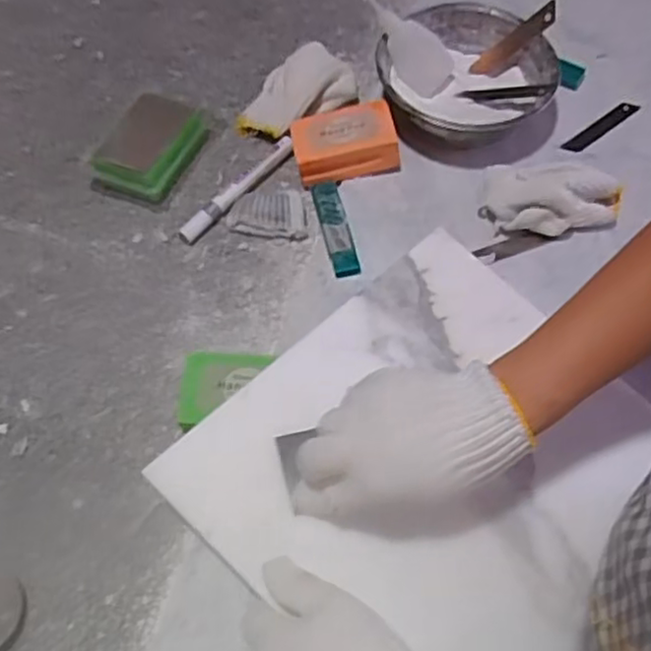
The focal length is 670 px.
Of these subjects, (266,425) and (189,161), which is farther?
(189,161)

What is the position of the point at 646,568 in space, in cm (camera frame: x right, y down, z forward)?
(13.2, 10.0, 25.6)

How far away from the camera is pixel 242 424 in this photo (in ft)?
1.53

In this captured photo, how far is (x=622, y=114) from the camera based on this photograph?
684 millimetres

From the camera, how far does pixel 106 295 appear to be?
595mm

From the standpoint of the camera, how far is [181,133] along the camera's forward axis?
67.2cm

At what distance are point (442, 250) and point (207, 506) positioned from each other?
275 millimetres

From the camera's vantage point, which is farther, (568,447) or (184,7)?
(184,7)

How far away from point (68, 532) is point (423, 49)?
526 millimetres

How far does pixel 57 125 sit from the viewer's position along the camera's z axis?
27.76 inches

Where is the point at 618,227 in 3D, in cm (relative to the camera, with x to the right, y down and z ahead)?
(26.1, -8.5, 59.9)

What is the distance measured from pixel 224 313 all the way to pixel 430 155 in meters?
0.25

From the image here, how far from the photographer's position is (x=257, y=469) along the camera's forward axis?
1.487 feet

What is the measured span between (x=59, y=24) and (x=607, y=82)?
564 mm

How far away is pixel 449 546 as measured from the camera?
43.4cm

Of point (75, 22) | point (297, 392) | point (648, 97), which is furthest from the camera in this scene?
point (75, 22)

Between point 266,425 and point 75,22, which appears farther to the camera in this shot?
point 75,22

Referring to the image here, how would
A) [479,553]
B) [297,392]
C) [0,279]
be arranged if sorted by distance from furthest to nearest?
[0,279] → [297,392] → [479,553]

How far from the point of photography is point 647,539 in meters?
0.27

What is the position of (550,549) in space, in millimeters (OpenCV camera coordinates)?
(154, 153, 433)

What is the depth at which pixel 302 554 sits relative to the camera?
43.1cm

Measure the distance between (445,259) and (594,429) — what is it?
17.9cm

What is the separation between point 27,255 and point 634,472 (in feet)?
1.73
